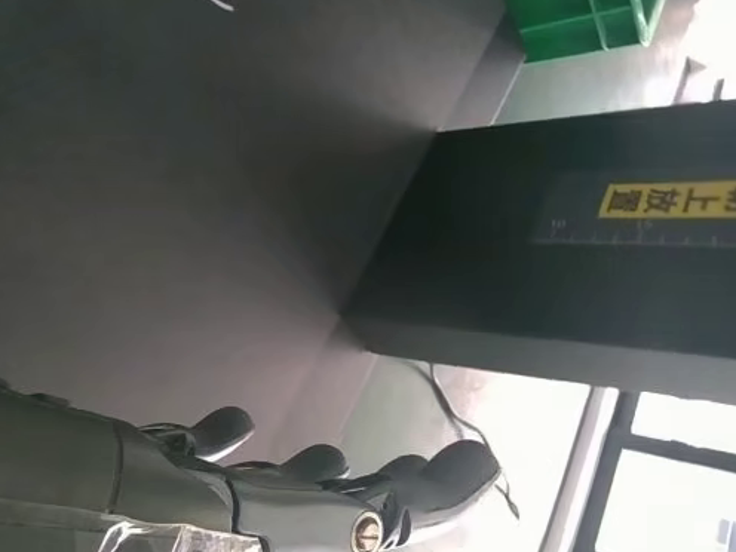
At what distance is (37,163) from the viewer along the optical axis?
19.3 cm

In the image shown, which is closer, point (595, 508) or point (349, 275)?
point (349, 275)

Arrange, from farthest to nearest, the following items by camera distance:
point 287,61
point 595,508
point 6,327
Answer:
point 595,508
point 287,61
point 6,327

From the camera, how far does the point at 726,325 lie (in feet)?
0.74

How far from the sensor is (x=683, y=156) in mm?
282

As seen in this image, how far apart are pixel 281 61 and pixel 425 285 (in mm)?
120

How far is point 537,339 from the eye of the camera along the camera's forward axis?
26.0 cm

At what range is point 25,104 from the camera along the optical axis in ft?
0.62

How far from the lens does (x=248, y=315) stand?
27.3 cm

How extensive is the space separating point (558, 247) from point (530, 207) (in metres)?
0.03

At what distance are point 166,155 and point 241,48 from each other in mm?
56

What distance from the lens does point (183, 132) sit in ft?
0.77

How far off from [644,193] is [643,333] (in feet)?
0.23

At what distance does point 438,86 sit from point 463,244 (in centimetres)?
10.9

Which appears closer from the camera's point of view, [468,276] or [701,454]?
[468,276]

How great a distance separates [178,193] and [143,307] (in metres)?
0.04

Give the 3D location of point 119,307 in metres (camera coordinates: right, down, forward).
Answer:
(-0.089, 0.011, 0.222)

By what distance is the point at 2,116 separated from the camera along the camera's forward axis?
0.599ft

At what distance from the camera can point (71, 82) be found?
0.20 m

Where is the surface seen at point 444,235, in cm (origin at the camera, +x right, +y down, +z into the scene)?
(3.7, -2.0, 32.2)

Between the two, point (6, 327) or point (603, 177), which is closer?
point (6, 327)

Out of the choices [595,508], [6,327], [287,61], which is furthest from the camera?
[595,508]

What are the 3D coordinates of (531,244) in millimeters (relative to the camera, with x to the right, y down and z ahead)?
(72, -14, 292)
